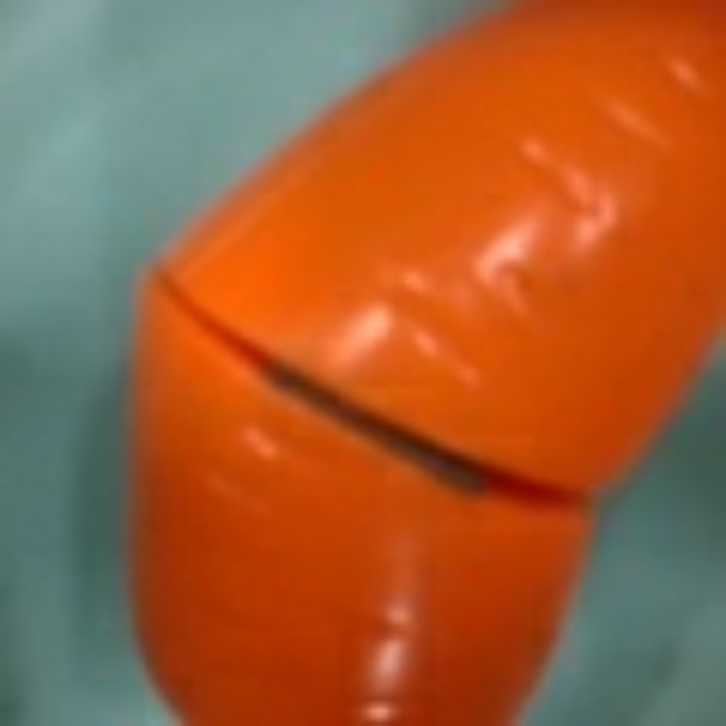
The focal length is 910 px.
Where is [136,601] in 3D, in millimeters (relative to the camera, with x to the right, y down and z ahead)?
(-18, 15, 67)

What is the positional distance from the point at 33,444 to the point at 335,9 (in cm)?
4.9

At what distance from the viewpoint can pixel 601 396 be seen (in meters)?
0.055

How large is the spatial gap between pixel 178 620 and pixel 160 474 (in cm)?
1.0

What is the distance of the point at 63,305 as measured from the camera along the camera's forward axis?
0.085 m

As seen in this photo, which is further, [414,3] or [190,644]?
[414,3]

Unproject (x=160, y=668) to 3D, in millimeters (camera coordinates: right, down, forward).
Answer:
(-16, 19, 65)

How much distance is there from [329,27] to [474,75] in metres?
0.032

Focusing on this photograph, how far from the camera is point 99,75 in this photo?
8.1 cm

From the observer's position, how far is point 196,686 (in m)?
0.062

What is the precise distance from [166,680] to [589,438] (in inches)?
1.34

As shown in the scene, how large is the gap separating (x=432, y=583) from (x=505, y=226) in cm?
2.1

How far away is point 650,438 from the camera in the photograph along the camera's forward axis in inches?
2.40

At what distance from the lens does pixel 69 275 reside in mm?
84

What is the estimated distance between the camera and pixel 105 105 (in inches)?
3.20

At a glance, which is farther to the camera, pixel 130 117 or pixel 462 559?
pixel 130 117

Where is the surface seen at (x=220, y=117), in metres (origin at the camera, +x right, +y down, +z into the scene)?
(-0.015, -0.024, 0.082)

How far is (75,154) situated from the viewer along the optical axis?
0.082 m

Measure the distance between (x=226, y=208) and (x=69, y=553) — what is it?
0.157ft

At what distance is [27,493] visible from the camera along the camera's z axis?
0.290 ft

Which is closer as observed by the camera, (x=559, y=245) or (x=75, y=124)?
(x=559, y=245)
